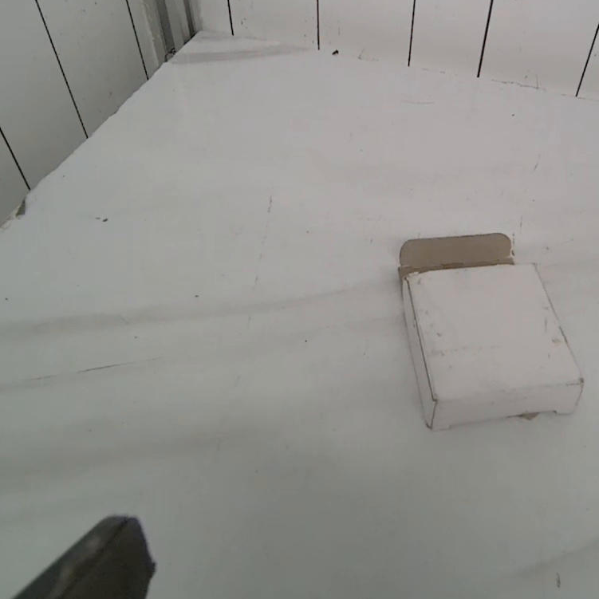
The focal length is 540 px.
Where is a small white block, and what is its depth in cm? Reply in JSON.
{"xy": [492, 355], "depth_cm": 20.9}
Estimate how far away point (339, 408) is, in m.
0.210
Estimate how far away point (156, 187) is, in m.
0.294
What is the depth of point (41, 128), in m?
0.353
